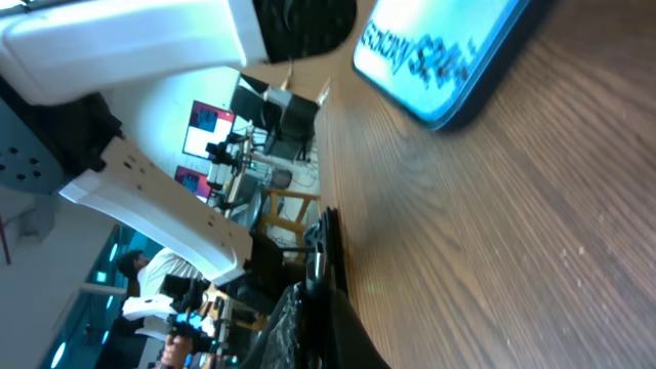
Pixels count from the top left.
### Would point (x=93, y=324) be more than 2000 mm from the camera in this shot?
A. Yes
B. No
A. Yes

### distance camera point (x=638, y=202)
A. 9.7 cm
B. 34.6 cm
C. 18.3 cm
C. 18.3 cm

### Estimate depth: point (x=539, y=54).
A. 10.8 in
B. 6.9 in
A. 10.8 in

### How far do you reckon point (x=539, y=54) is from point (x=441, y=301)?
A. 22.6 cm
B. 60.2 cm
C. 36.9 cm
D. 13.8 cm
A. 22.6 cm

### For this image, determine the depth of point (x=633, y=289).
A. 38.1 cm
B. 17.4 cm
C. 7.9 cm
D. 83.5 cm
B. 17.4 cm

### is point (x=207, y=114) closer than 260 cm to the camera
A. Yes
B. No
B. No

